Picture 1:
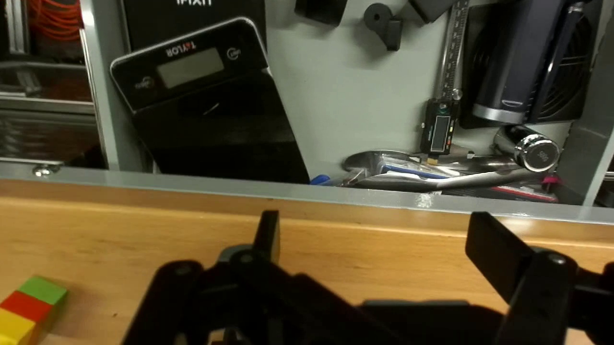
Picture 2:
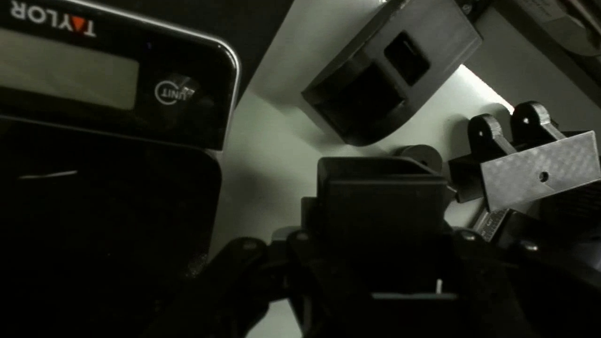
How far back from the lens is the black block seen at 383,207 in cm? 12.7
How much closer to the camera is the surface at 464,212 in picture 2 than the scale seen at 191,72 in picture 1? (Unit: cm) 9.7
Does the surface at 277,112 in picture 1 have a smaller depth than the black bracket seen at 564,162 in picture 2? Nope
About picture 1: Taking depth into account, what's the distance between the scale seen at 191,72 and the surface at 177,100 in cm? 3.2
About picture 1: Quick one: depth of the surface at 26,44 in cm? 107.6
